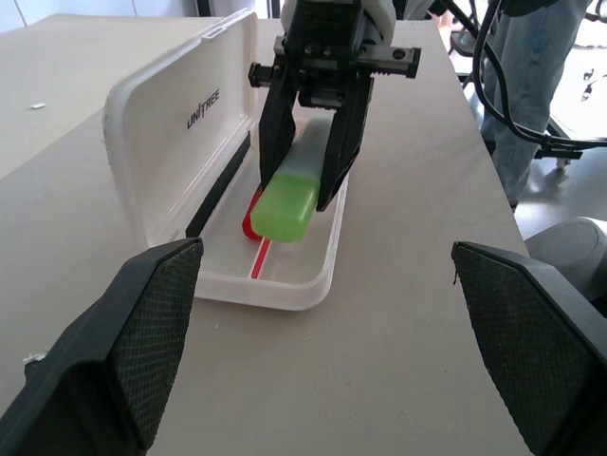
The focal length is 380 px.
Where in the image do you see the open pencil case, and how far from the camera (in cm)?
(189, 142), 22.2 cm

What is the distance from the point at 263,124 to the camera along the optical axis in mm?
205

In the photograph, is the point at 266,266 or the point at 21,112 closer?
the point at 266,266

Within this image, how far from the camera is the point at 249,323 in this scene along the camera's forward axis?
0.575ft

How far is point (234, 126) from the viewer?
1.022 feet

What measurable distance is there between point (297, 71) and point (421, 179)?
126 mm

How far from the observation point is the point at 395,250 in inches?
8.45

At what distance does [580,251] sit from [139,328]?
0.424 m

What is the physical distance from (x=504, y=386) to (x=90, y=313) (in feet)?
0.268

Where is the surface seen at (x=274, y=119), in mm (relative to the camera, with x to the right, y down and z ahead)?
(-15, -60, 204)

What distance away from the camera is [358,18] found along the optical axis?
0.187m

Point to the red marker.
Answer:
[248, 227]

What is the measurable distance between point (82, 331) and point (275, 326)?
12.0cm

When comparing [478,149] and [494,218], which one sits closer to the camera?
[494,218]

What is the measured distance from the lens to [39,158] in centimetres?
32.9

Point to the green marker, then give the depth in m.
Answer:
(290,193), 0.180 m

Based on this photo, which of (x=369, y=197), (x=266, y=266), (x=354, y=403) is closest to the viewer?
(x=354, y=403)

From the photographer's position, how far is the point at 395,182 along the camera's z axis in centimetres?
27.5

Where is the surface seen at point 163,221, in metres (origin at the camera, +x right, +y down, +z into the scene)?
(-0.077, -0.004, 0.208)

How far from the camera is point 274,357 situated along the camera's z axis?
0.531 ft
